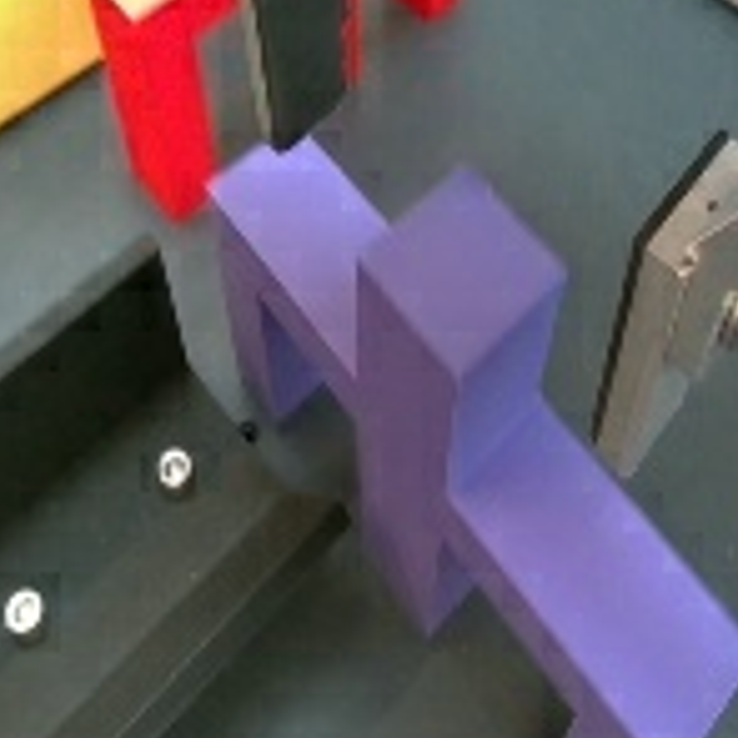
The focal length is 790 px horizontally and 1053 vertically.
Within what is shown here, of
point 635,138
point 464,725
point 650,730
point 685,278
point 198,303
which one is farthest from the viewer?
point 635,138

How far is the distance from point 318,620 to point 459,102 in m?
0.180

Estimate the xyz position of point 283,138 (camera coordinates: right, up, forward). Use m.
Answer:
(-0.019, 0.039, 0.180)

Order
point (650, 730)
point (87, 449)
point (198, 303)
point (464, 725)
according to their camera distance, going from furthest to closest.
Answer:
1. point (198, 303)
2. point (87, 449)
3. point (464, 725)
4. point (650, 730)

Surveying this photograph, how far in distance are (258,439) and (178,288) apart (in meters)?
0.057

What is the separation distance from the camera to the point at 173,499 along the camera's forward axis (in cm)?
23.9

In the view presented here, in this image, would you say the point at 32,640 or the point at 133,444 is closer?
the point at 32,640

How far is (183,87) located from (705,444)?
19.7 centimetres

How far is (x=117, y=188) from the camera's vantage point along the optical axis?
30.7 centimetres

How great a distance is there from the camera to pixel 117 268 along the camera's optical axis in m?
0.224

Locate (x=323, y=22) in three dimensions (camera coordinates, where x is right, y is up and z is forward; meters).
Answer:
(-0.009, 0.055, 0.169)

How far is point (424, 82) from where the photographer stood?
1.101ft

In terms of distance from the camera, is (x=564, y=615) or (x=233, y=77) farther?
(x=233, y=77)

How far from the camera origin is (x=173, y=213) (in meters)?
0.296

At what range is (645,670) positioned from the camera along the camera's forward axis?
6.04 inches

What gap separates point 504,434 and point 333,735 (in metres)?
0.085

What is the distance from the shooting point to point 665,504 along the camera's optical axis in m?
0.246

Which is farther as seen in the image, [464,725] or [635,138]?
[635,138]

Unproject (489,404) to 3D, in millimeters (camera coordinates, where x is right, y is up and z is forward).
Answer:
(25, -6, 161)

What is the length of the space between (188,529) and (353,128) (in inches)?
5.85

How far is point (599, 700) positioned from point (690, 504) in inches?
4.35

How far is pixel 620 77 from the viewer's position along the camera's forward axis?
339mm

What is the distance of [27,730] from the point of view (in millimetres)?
208
